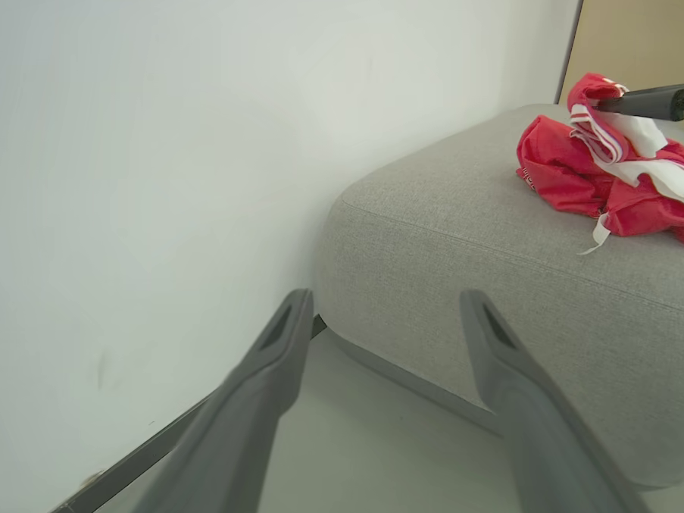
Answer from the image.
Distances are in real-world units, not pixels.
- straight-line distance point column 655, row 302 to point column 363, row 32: 0.527 m
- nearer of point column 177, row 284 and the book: Can't see any book
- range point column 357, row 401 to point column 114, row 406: 0.334 m
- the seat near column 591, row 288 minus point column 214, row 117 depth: -0.102 m
